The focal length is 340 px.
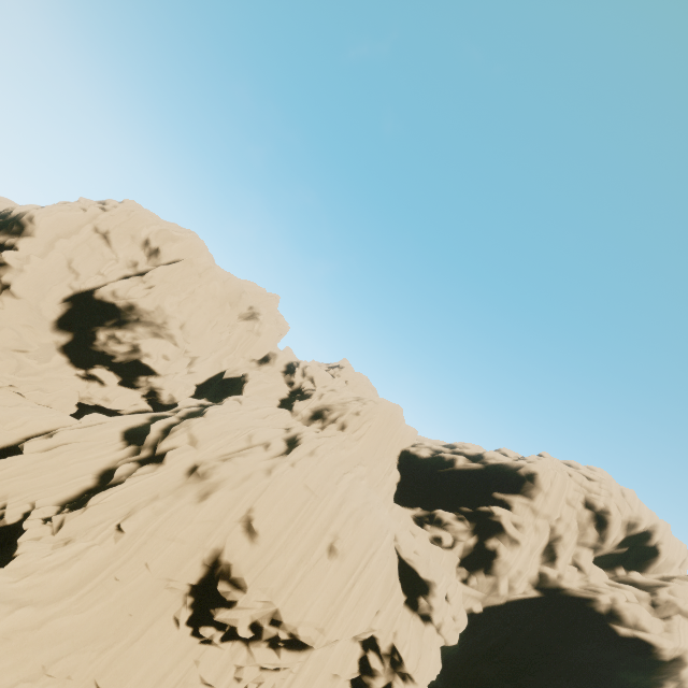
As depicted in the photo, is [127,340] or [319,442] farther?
[127,340]

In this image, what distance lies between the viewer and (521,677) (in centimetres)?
3306

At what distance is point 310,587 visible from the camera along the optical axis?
21.8m

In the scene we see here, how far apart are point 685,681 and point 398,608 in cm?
2773

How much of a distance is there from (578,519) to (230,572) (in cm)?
3302

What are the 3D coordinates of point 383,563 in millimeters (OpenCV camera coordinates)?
(2850, 15967, 24984)

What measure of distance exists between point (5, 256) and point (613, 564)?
209ft

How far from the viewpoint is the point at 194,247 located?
37.3 meters

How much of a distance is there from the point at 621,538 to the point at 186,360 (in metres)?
49.9

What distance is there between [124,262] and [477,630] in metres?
50.0

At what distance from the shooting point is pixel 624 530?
3419cm

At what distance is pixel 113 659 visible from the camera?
17656 millimetres

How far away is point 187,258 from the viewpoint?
35750 mm

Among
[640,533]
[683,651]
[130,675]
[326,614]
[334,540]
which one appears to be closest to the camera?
[130,675]

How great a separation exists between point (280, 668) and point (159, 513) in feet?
38.5

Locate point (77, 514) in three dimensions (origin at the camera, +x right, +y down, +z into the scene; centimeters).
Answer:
(-1531, 981, 1980)

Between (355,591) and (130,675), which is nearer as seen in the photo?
(130,675)

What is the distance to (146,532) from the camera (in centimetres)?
2028

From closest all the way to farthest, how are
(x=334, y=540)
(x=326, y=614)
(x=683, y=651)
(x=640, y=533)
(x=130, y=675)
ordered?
(x=130, y=675), (x=326, y=614), (x=334, y=540), (x=683, y=651), (x=640, y=533)

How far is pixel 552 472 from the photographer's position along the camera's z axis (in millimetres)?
35094

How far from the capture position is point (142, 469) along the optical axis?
81.9 feet

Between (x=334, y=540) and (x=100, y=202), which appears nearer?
(x=334, y=540)

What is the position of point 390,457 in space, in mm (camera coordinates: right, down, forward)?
(5544, 13445, 40781)
